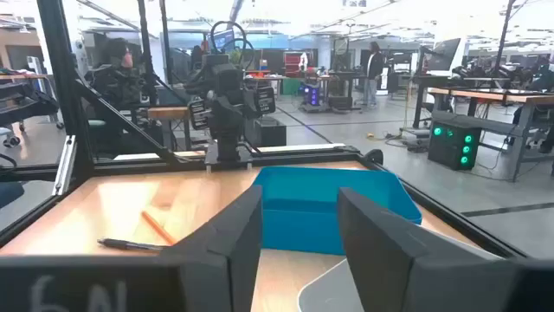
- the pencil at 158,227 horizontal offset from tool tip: 212 millimeters to the left
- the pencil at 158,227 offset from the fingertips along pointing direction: 309 millimeters
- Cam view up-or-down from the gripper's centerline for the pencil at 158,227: down
